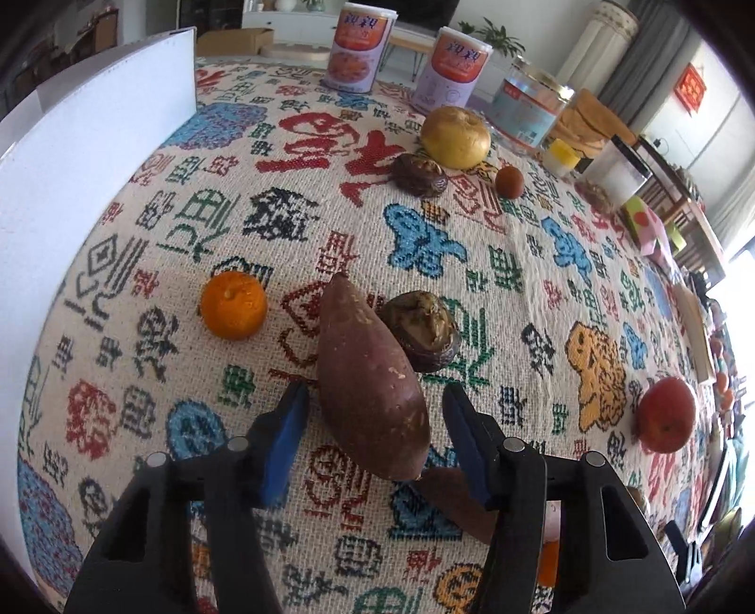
[request] After the wrist spins the camera half a turn around its viewing axis, where would the tangerine located at 234,301 be relative to the reddish sweet potato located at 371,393: right or left?
[reply] Right
[request] Hauling the reddish sweet potato over to the tangerine located at 234,301, which side of the reddish sweet potato is the trailing side, right or left?
[reply] Right
